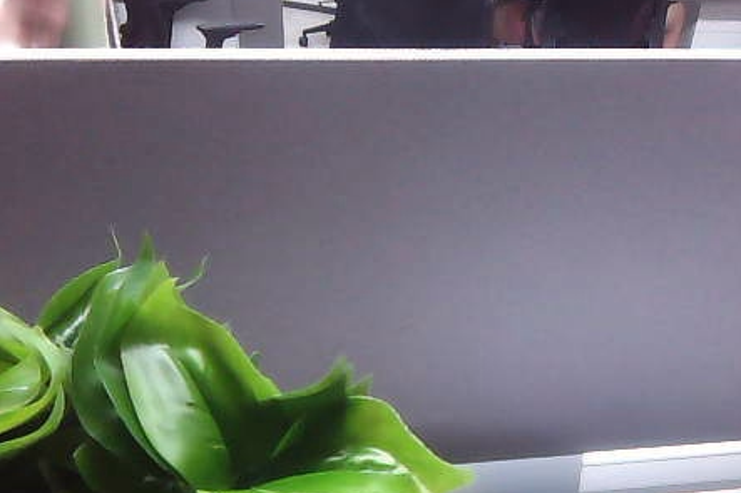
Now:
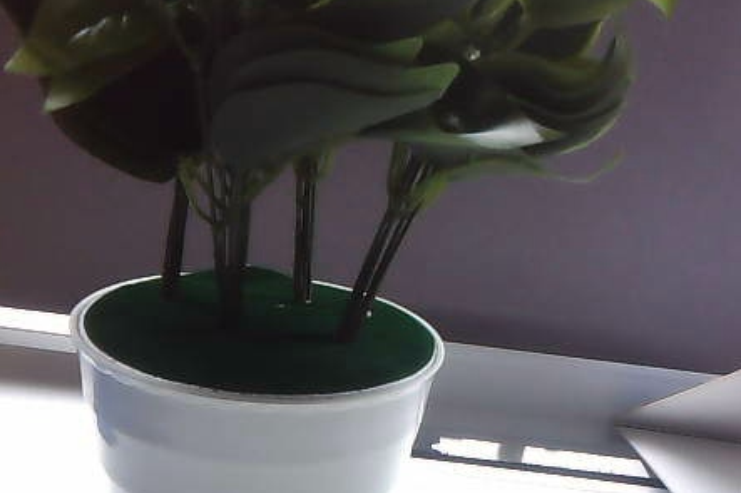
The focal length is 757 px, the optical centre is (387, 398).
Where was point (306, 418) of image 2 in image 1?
out of view
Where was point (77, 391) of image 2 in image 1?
out of view
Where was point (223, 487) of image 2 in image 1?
out of view
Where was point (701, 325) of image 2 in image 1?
[546, 414]
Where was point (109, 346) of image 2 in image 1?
out of view
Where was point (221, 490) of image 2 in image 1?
out of view
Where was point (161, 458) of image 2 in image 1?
out of view
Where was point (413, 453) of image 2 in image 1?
out of view
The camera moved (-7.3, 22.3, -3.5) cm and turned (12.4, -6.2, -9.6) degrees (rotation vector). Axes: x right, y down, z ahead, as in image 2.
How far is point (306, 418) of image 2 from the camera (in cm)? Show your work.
Match in image 1: out of view, so can't triangulate
Depth ≈ 27.7 cm
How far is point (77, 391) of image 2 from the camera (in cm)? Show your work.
Match in image 1: out of view, so can't triangulate
Depth ≈ 55.7 cm
